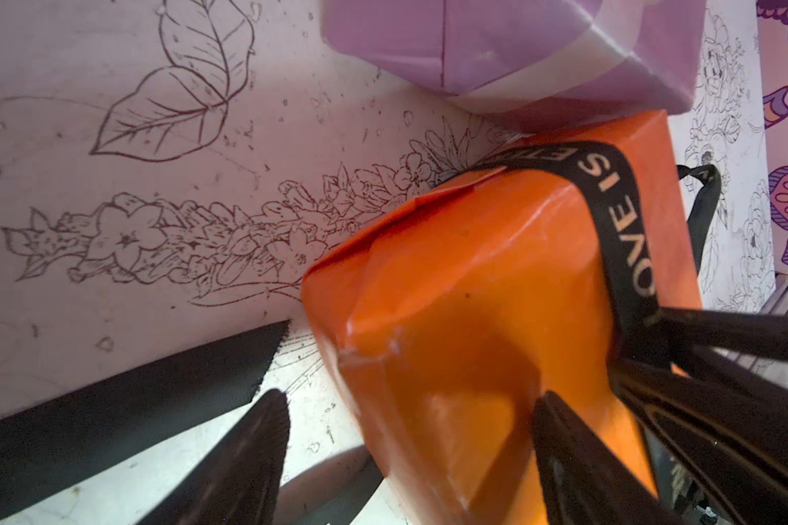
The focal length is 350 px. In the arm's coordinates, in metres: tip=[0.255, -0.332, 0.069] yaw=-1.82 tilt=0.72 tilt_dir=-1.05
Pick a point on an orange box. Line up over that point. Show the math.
Orange box: pixel (457, 307)
Where the gripper would land: (412, 410)
Offset right in the image ≈ 0.002 m
Offset up in the image ≈ 0.029 m
Image right, in the arm's axes = (cos(yaw), sin(yaw)) = (cos(-1.82), sin(-1.82)) = (-0.247, -0.969)
Image up, in the arm's axes = (-sin(yaw), cos(yaw)) = (0.969, -0.247)
Move = offset right × image right + offset up × image up = 0.002 × (-0.247, -0.969) + 0.029 × (0.969, -0.247) = (0.028, -0.009) m
Target = tip + move = (0.255, -0.332) + (0.028, -0.009) = (0.283, -0.341) m
Distance to move = √(0.028² + (-0.009)²) = 0.029 m
Lined up before the move (within 0.02 m)? 0.029 ≥ 0.02, so no
